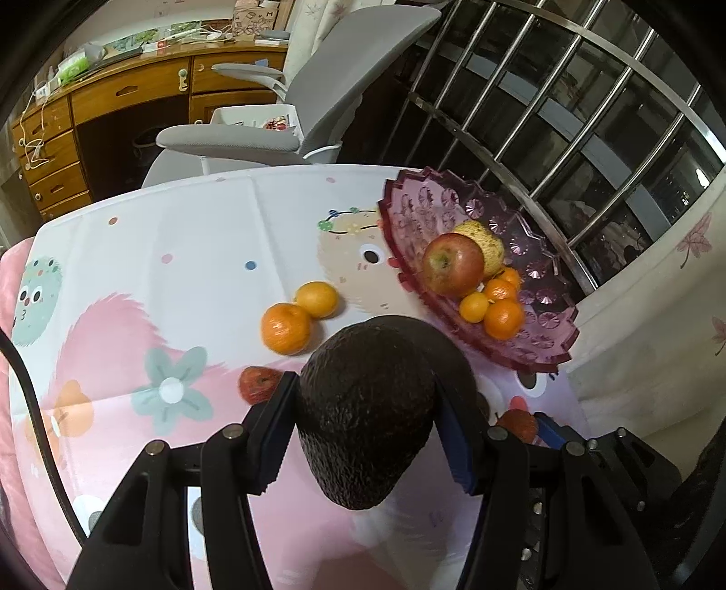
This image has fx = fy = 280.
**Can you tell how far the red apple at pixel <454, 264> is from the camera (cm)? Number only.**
25.3

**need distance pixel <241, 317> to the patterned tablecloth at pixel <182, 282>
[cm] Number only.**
7.0

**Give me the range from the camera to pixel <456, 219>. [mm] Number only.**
351

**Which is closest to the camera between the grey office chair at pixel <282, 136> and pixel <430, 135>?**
grey office chair at pixel <282, 136>

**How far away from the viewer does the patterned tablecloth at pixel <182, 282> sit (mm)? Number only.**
218

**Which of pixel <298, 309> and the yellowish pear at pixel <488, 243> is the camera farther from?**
yellowish pear at pixel <488, 243>

